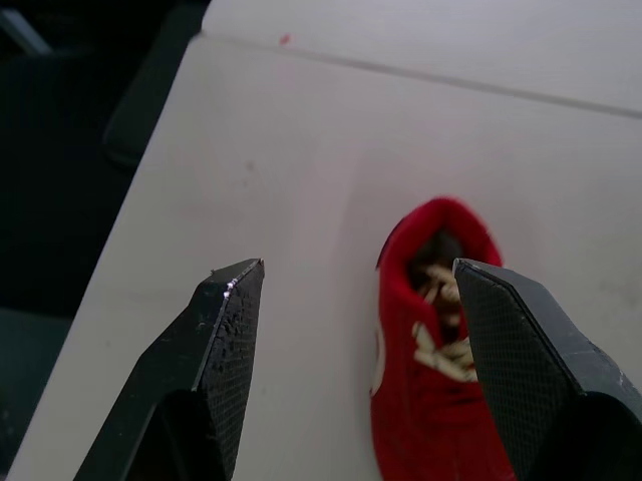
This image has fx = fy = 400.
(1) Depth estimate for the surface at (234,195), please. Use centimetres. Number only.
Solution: 26.2
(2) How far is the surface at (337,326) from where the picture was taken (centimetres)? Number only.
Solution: 21.3
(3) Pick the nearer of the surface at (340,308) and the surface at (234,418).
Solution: surface at (234,418)
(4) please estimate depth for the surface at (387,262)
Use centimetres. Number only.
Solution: 18.8
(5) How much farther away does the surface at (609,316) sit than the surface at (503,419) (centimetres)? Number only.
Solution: 14.7
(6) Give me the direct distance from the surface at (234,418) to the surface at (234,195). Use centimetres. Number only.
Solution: 20.4
